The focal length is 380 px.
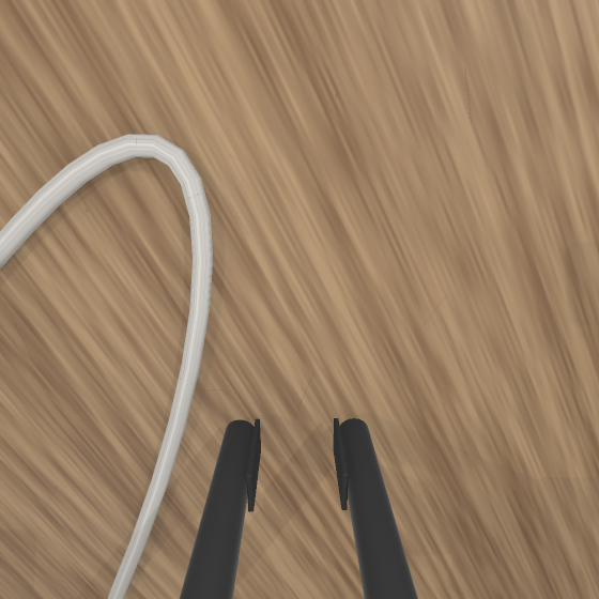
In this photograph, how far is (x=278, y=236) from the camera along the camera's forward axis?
0.421ft

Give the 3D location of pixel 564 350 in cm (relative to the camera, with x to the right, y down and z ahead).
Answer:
(9.9, 1.9, 14.3)

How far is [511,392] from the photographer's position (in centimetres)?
14.8

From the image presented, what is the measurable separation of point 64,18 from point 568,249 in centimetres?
17.3

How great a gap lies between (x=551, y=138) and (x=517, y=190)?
0.018 m

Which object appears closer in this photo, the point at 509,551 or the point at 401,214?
the point at 401,214

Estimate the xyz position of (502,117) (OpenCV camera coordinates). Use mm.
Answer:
(63, -57, 119)

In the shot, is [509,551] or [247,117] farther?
[509,551]

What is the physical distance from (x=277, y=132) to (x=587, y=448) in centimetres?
17.3

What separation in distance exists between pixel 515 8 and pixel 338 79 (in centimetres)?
5.4

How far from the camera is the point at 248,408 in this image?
147 millimetres

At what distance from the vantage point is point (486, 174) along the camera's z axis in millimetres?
124

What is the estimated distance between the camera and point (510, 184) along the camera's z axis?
12.5 cm

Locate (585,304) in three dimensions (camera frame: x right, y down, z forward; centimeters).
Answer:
(10.3, 0.2, 13.8)

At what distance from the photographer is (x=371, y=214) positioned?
0.127 meters

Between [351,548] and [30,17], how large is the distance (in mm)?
223

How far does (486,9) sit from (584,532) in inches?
8.23

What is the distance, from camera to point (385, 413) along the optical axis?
0.149 m

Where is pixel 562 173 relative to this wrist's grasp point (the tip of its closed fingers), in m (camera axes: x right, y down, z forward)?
(0.087, -0.092, -0.019)

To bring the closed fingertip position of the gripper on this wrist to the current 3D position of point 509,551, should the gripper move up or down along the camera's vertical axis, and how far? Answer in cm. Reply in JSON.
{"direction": "down", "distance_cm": 6.3}

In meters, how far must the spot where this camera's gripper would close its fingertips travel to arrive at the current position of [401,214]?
0.088

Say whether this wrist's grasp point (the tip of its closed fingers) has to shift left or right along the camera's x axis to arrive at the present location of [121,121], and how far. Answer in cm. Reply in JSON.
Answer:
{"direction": "left", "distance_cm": 5.4}

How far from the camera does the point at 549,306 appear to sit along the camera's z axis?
0.452ft

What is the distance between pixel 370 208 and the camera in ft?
0.414
